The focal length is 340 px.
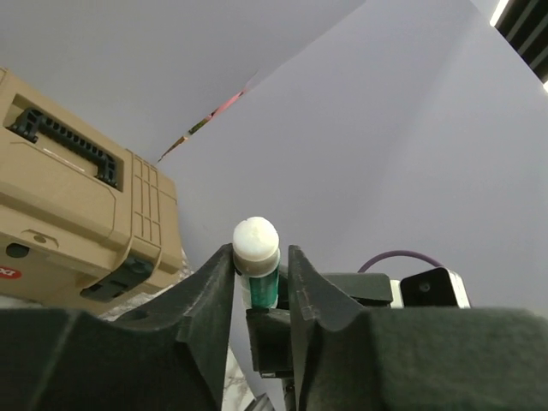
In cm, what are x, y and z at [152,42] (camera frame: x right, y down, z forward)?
(-24.4, -32.9, 65.5)

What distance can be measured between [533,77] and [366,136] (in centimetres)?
35.4

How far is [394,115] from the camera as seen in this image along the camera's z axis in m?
0.80

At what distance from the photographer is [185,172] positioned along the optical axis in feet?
3.36

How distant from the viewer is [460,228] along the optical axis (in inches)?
29.19

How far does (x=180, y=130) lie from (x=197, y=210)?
0.24 meters

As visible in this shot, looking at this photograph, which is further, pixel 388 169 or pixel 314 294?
pixel 388 169

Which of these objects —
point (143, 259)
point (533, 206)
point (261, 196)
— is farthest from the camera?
point (261, 196)

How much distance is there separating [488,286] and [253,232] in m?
0.77

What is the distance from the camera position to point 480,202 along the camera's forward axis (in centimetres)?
72.6

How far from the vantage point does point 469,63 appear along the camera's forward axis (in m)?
0.74

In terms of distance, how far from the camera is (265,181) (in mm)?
925

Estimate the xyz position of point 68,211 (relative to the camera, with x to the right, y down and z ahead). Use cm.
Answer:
(-26.3, 0.2, 42.0)

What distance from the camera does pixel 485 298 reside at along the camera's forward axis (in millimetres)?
722

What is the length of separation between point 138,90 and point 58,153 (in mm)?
340

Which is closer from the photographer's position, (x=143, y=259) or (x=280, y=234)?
(x=143, y=259)

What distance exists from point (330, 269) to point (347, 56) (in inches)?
21.17

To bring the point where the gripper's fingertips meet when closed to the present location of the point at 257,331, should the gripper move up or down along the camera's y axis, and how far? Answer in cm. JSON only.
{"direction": "down", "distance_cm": 5.5}

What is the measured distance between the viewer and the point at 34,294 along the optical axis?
511 millimetres

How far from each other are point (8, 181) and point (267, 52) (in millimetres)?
670

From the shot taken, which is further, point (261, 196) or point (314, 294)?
point (261, 196)

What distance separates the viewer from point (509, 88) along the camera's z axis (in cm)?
71.0

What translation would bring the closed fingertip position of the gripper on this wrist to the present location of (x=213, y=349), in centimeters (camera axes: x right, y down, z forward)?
(-1.1, 2.0, -5.7)

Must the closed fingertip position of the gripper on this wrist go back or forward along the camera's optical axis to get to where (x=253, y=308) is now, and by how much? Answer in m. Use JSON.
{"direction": "forward", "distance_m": 0.025}

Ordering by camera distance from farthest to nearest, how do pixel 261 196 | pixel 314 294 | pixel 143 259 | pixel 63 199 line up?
pixel 261 196, pixel 143 259, pixel 63 199, pixel 314 294

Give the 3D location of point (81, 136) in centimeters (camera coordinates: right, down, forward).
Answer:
(-30.3, -11.3, 51.6)

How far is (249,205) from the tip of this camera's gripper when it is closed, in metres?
0.80
